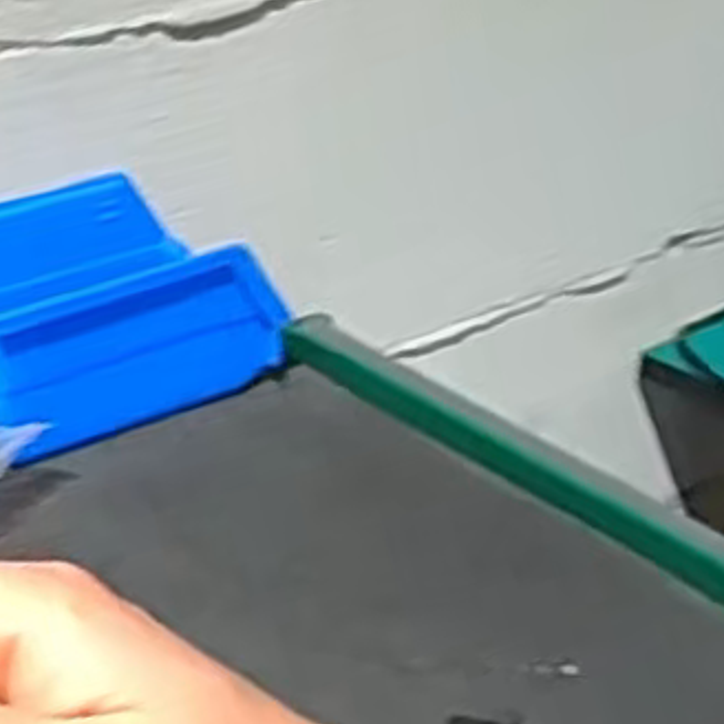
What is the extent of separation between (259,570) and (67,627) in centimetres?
23.9

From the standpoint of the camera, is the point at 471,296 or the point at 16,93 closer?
the point at 16,93

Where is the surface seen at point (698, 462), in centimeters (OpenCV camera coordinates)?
(22.3, 7.0, 96.8)

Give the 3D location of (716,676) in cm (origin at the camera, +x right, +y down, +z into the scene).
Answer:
(11.5, 10.3, 46.4)

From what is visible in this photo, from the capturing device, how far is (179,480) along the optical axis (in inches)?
20.69

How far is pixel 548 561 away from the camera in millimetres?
490

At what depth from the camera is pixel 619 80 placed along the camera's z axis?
980 mm

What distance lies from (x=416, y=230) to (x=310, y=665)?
0.63 m

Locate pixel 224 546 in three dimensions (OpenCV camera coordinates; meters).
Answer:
(-0.049, 0.065, 0.490)

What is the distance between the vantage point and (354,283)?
3.535 ft

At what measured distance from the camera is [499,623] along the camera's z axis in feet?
1.62

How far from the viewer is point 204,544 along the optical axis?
49.2 cm

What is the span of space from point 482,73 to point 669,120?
0.13 meters

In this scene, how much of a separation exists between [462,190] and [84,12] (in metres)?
0.46

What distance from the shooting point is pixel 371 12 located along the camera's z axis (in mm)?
1031

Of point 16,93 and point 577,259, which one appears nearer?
point 16,93

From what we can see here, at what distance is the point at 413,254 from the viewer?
1.05 metres

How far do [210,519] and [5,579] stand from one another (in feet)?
0.85

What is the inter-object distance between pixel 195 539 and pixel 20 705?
0.834ft

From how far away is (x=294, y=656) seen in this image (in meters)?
0.45
